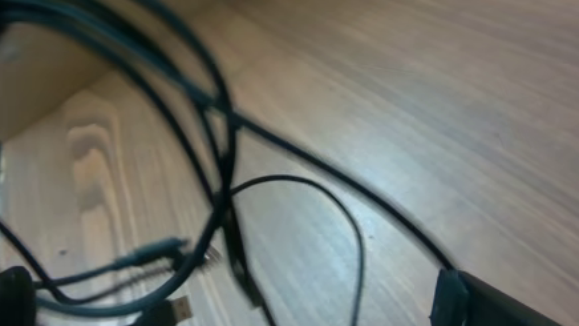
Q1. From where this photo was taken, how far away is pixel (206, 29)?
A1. Looks like 30.2 inches.

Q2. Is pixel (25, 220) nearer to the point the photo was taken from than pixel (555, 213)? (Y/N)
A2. N

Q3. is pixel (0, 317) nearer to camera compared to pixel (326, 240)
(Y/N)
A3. Y

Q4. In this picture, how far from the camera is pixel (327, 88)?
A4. Roughly 22.0 inches.

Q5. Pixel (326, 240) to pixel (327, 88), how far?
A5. Best guess: 8.5 inches.

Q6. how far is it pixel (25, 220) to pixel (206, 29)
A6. Around 17.3 inches.

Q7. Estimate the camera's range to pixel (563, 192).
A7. It's 15.1 inches away.

